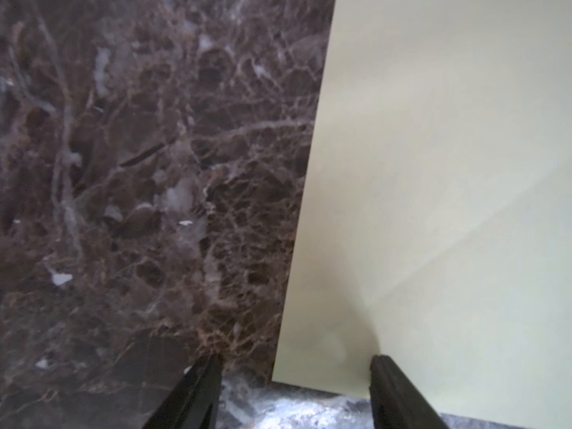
what depth is point (217, 36) at
Roughly is fine.
Roughly 9 cm.
what depth is point (12, 378) at
Roughly is fine.
Roughly 10 cm.
what depth is point (410, 372) at
Roughly is fine.
Roughly 10 cm.
what depth is point (33, 224) at
Roughly is fine.
Roughly 10 cm.
what depth is point (131, 70) at
Roughly is fine.
Roughly 10 cm.
what depth is point (121, 420) at
Roughly is fine.
Roughly 10 cm.
